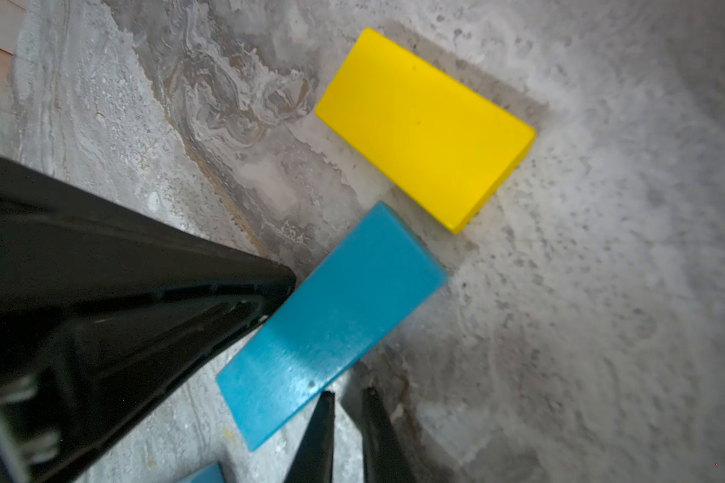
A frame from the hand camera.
Input: The short yellow block: still ahead of the fingertips after they advance 3cm in the direction they face? True or false?
Output: False.
Input: From the wrist cam's point of view, where is the short yellow block relative to the gripper's aim, horizontally and vertically?
Output: Right: 2.2cm; up: 7.9cm.
